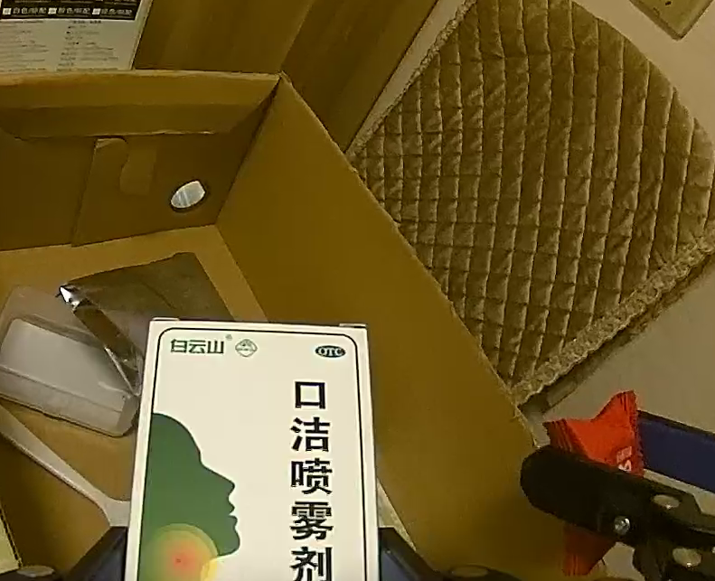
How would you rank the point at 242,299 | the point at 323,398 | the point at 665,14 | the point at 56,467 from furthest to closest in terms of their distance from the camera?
the point at 665,14 > the point at 242,299 > the point at 56,467 > the point at 323,398

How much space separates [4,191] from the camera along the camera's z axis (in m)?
0.31

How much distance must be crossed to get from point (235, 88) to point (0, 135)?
0.12 metres

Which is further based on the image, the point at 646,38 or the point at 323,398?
the point at 646,38

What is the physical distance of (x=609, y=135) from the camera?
0.68 metres

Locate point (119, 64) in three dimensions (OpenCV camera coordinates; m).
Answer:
(-0.173, -0.176, 0.474)

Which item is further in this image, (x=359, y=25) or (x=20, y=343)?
(x=359, y=25)

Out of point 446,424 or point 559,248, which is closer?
point 446,424

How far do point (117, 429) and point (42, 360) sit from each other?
0.05 metres

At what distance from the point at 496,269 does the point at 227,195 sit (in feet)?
1.41

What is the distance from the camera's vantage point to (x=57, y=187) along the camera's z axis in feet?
1.07

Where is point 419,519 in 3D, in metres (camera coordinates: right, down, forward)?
(0.034, 0.117, 0.337)

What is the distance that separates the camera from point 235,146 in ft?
1.25

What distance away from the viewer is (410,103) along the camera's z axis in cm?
84.9

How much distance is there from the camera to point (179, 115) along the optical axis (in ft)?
1.09

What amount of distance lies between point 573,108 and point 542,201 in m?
0.11

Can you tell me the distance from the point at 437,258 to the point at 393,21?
0.33 metres

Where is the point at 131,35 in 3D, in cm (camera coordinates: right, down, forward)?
(-15.9, -19.4, 45.8)

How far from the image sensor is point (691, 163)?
24.21 inches

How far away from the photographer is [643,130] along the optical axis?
651 mm

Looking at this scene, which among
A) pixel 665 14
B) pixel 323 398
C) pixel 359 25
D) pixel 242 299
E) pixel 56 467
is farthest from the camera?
pixel 359 25

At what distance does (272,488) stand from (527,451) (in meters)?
0.19

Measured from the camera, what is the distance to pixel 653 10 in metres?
0.67
